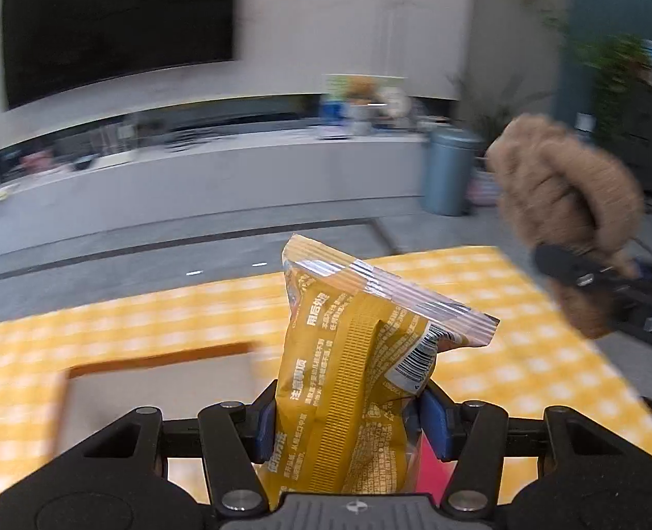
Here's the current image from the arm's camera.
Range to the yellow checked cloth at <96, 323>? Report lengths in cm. Roughly 53 centimetres from the viewpoint.
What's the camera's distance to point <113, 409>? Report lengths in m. Looks like 0.37 metres.
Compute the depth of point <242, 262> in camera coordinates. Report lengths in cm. I'd estimate 141 centimetres.
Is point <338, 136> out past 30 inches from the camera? yes
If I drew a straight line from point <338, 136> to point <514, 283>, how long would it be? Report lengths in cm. 130 centimetres or so.
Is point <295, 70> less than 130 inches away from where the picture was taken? yes
